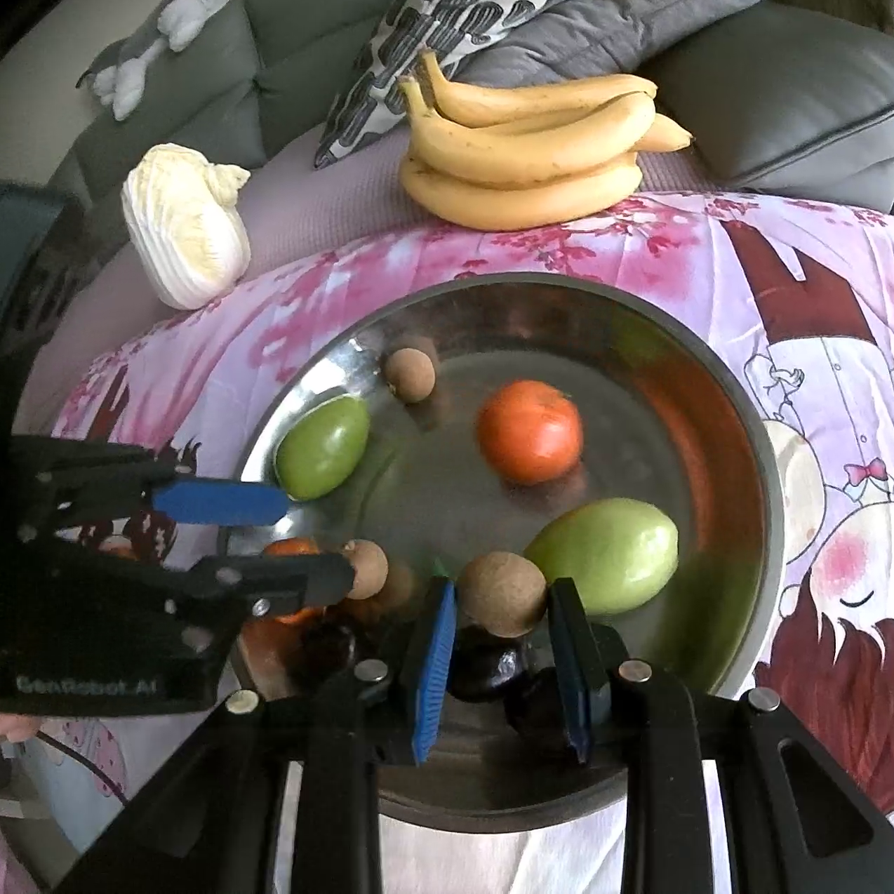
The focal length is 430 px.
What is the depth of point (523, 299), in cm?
20.1
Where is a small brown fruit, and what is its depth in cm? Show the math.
Position in the image: (408, 369)
Edges: (390, 386), (431, 362)
Apparent span = sqrt((431 - 390)**2 + (386 - 362)**2) = 48 px
Real span ~ 2.4 cm
Depth = focal length * real span / apparent span = 430 * 2.4 / 48 = 21.5 cm
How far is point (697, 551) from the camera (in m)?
0.152
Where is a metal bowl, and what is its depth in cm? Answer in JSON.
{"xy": [677, 439], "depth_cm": 17.0}
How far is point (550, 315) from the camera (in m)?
0.200
